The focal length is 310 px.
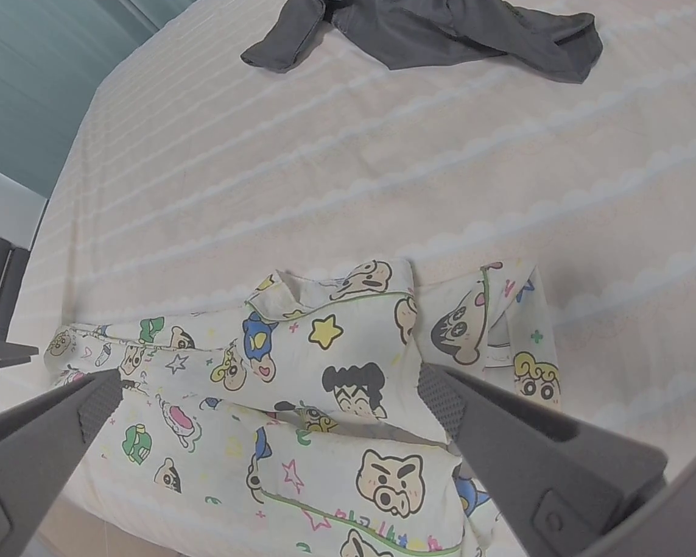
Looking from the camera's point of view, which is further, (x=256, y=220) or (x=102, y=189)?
(x=102, y=189)

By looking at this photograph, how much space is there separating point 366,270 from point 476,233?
0.095 metres

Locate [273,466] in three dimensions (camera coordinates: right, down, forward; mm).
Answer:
(-49, 144, 223)

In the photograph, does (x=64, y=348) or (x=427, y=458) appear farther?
(x=64, y=348)

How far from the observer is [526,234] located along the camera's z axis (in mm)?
241

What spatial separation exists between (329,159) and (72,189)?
2.555 feet

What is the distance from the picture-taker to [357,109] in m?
0.336

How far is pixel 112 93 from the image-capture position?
30.47 inches

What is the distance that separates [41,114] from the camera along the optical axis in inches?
42.81

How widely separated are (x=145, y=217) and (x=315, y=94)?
1.082 ft

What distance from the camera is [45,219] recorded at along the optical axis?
2.130 ft

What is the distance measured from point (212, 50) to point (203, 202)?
452 mm

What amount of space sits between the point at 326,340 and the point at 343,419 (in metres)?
0.076

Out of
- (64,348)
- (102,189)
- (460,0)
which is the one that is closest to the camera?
(460,0)

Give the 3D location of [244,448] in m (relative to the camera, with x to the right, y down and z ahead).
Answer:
(-0.081, 0.150, 0.252)

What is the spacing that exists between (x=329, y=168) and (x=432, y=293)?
171 mm

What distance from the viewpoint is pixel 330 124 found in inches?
13.54

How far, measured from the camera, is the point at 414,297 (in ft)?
0.832

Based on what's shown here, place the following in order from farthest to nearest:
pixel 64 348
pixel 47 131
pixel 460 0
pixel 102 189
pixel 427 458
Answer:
pixel 47 131
pixel 102 189
pixel 64 348
pixel 460 0
pixel 427 458

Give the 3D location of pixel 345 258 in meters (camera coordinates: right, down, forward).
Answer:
(-0.002, -0.018, 0.290)

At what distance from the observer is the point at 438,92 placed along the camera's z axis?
303 millimetres

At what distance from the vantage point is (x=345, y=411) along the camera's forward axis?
21.7 cm

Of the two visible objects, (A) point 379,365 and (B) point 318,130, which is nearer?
(A) point 379,365
